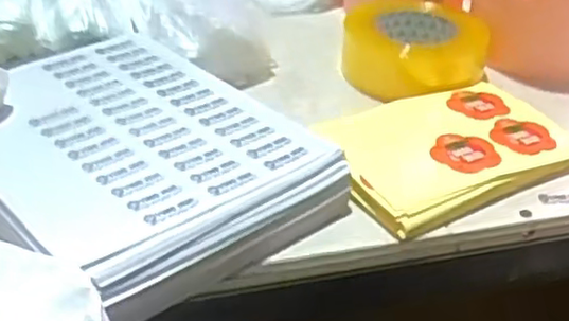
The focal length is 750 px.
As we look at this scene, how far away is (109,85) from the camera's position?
0.629 m

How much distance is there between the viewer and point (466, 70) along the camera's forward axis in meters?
0.728

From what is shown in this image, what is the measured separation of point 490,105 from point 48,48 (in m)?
0.415

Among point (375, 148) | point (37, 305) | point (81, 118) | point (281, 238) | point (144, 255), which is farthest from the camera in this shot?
point (375, 148)

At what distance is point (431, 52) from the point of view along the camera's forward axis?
2.308ft

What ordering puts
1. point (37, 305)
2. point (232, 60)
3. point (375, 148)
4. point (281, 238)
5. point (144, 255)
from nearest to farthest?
point (37, 305) → point (144, 255) → point (281, 238) → point (375, 148) → point (232, 60)

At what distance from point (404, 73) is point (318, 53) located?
124 millimetres

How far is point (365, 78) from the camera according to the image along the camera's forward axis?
0.703m

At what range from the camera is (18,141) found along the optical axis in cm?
55.6

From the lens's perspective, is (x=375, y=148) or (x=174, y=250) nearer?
(x=174, y=250)

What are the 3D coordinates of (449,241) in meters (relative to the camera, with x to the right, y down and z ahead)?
(0.119, 0.058, 0.532)

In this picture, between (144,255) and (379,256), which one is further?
(379,256)

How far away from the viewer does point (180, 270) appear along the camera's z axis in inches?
18.09

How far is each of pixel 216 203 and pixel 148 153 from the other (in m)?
0.076

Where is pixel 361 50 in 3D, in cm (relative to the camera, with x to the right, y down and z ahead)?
(7.2, -10.2, 69.5)

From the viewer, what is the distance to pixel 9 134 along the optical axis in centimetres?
56.4

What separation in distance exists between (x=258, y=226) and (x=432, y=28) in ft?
1.154

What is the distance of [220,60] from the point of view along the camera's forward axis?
698mm

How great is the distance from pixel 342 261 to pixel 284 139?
0.104 metres

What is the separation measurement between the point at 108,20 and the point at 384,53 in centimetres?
26.9

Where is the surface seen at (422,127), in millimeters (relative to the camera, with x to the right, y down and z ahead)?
(120, -29, 646)

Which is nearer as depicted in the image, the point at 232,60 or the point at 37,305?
the point at 37,305

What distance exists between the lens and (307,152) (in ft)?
1.789
